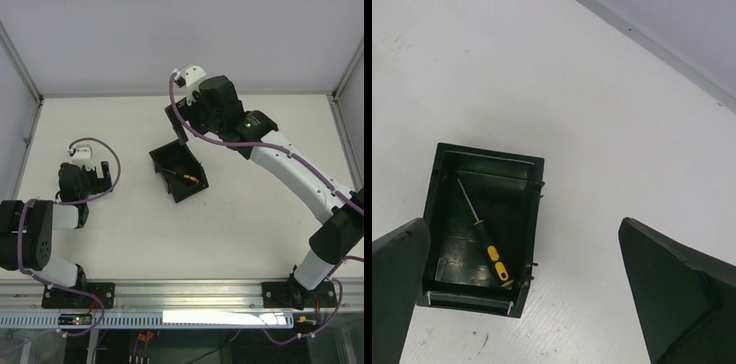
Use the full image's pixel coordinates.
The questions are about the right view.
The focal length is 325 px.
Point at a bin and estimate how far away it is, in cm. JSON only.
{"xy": [433, 197], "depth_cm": 35.0}
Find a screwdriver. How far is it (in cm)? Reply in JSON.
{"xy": [488, 250], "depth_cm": 39.6}
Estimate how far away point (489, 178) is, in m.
0.428
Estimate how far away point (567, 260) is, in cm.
42.0
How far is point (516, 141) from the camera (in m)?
0.445
